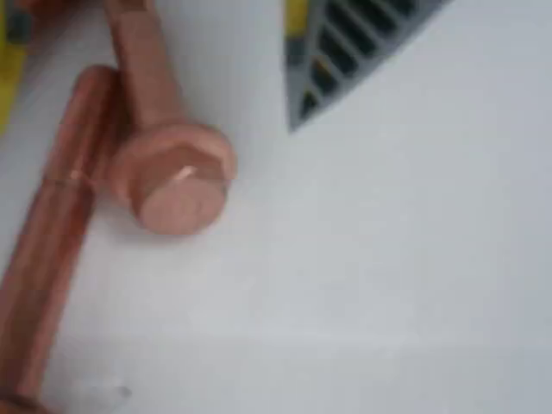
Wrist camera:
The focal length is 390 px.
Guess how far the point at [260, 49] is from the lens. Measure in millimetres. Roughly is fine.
Close to 144 millimeters.
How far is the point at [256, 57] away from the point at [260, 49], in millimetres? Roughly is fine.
Close to 3 millimeters.
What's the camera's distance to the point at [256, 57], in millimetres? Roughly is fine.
It's roughly 145 millimeters from the lens.
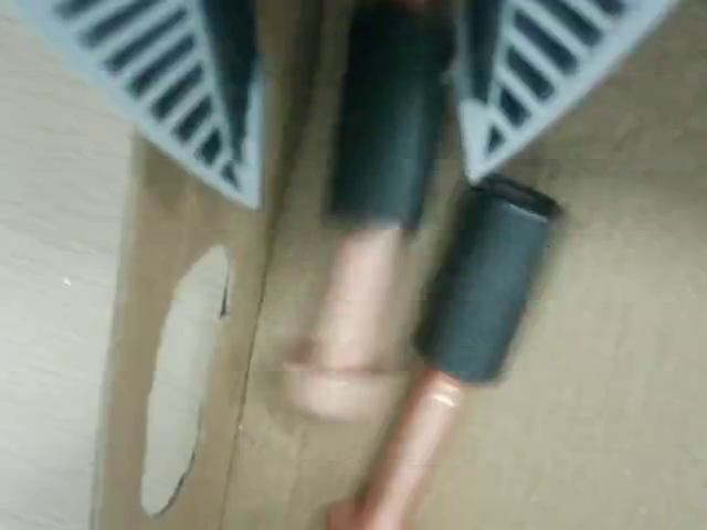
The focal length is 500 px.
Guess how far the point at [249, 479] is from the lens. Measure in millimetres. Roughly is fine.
Close to 149 millimeters.
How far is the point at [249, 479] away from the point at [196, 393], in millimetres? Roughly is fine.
Close to 30 millimeters.
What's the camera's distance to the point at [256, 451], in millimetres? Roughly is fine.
It's roughly 149 millimeters from the lens.
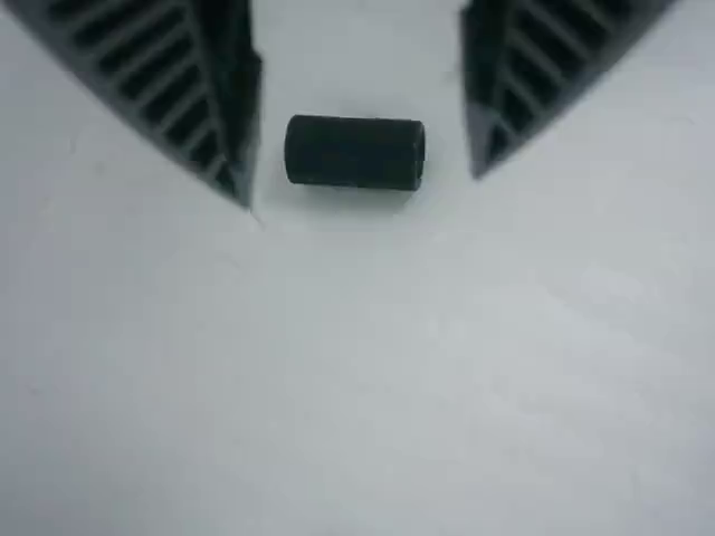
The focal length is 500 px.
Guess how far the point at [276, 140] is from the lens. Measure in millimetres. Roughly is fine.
Close to 240 millimeters.
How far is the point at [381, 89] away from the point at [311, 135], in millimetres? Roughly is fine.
Close to 47 millimeters.
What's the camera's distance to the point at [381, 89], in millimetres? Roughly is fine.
It's roughly 234 millimeters from the lens.
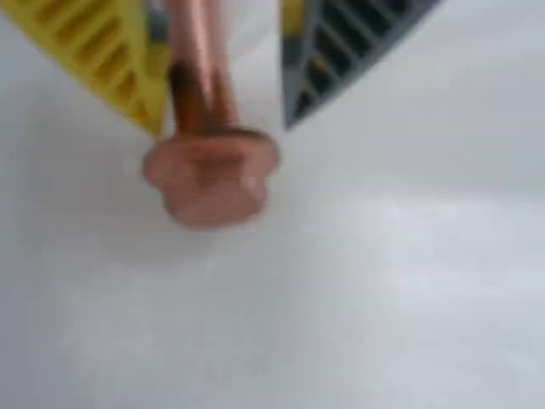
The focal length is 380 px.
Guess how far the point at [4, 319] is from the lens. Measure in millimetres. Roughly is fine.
Close to 169 millimeters.
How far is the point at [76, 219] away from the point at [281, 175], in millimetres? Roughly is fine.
Close to 87 millimeters.
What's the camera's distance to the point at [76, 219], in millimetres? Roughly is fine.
It's roughly 160 millimeters from the lens.
